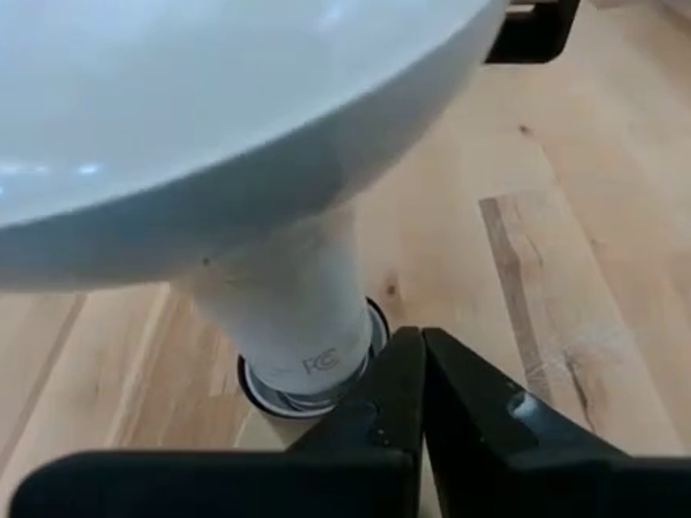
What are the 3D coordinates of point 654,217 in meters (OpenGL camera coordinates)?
(0.144, 0.019, -0.229)

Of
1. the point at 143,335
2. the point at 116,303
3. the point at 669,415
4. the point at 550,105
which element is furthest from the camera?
the point at 550,105

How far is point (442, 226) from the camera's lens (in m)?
0.258

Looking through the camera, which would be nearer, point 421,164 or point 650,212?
point 650,212

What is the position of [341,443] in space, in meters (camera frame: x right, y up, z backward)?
(0.000, -0.022, -0.060)

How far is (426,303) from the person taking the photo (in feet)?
0.745

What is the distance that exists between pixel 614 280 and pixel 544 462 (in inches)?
7.23

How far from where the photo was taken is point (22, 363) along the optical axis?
0.856 feet

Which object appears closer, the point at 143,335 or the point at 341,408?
the point at 341,408

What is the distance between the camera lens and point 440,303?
225mm

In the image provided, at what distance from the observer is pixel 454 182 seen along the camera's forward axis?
280 millimetres

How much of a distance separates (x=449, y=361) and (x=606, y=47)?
34.5 centimetres

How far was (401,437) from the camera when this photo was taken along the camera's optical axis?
0.061 metres

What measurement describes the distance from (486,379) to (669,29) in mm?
377

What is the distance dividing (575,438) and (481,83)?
328mm

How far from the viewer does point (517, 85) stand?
335 mm

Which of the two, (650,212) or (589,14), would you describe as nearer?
(650,212)

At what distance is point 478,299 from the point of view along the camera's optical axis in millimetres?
222

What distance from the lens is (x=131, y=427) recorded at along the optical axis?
0.718 feet

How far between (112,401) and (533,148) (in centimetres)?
25.1

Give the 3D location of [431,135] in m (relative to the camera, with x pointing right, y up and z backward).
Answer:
(0.054, 0.077, -0.317)

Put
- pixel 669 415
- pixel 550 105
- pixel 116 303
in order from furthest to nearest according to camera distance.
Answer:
1. pixel 550 105
2. pixel 116 303
3. pixel 669 415

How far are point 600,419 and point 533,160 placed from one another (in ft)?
0.501
